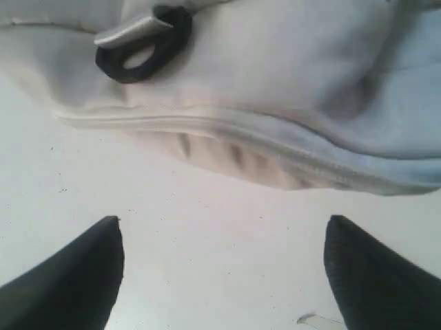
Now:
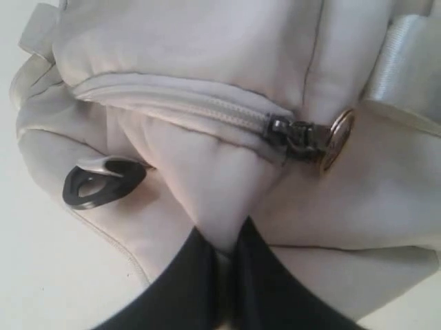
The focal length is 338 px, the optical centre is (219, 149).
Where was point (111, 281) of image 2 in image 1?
[32, 153]
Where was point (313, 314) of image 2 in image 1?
on the gripper
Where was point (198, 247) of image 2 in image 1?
on the gripper
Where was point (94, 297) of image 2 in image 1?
[10, 165]
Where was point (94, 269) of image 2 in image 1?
[14, 136]
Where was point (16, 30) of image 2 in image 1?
out of view
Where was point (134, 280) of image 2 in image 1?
[57, 157]
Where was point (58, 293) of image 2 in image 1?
out of view
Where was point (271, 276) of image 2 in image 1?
on the gripper
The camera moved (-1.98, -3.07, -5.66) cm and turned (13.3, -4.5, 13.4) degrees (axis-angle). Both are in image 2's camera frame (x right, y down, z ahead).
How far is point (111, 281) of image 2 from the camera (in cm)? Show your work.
Same point in image 1: (32, 153)
Lens distortion: small
Without the rotation = (32, 153) rotated by (-13.3, 4.5, -13.4) degrees = (73, 272)
Parallax in x = 73 − 111 = -38 px
Pixels from centre = 73 − 219 = -146 px
Depth = (focal length × move right − pixels from centre × move ahead) / parallax = (338 × (-1.98) − (-146) × (-5.66)) / (-38) = (-669.24 − 826.36) / (-38) = -1495.6 / (-38) = 39.4 cm
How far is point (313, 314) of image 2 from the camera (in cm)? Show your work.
Same point in image 1: it moves with the camera, so can't triangulate
Depth by eye ≈ 6.4 cm
